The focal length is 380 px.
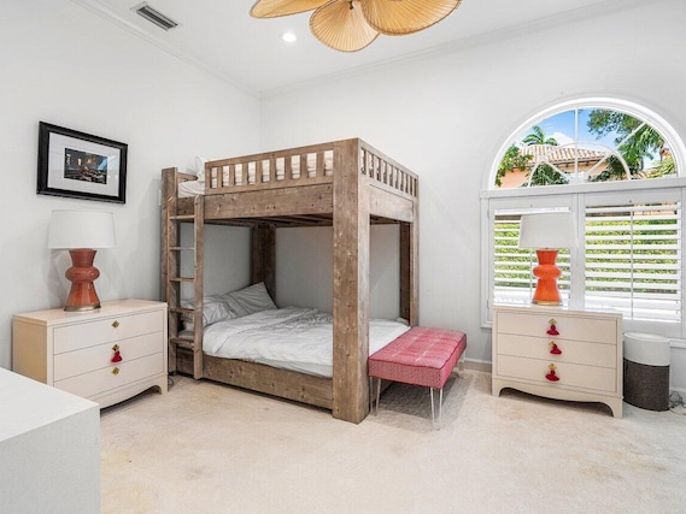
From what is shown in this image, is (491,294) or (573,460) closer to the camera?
(573,460)

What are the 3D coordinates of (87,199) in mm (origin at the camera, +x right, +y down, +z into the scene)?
(-1982, -447, 2882)

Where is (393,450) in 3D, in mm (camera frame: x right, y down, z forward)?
(284, 1097, 2137)

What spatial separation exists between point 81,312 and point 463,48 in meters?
3.85

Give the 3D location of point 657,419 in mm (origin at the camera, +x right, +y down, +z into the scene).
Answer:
(2099, 1088, 2565)

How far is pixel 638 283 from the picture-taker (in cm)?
295

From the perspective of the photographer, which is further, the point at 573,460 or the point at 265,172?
the point at 265,172

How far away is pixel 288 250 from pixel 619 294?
10.5 ft

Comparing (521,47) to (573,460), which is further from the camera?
(521,47)

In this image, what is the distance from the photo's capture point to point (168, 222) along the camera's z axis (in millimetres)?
3261

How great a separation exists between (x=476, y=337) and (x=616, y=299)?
3.68ft

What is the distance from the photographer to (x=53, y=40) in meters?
2.66

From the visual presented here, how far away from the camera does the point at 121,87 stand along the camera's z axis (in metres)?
3.12

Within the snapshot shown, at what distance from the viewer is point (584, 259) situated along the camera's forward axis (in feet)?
10.2

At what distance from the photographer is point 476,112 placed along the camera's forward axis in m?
3.51

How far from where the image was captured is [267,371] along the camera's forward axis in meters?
2.83

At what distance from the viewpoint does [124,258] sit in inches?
125

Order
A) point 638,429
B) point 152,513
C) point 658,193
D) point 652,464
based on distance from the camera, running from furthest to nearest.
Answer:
point 658,193 → point 638,429 → point 652,464 → point 152,513

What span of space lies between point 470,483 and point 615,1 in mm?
3619

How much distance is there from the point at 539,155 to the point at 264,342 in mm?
2849

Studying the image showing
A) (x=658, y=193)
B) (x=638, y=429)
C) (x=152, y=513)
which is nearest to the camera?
(x=152, y=513)

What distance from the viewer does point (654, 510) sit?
5.49 feet

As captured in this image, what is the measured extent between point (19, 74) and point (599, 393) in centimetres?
450
